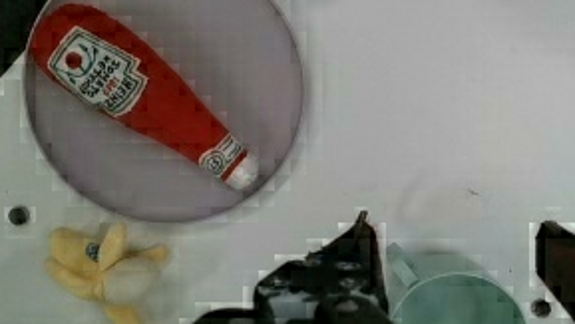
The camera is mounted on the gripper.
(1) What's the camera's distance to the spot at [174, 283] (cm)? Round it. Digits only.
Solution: 60
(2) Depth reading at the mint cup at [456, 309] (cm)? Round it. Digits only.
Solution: 55
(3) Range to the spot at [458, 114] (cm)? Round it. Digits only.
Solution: 57
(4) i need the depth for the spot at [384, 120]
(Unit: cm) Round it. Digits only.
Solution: 58
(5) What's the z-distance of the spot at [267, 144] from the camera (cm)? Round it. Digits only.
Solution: 57
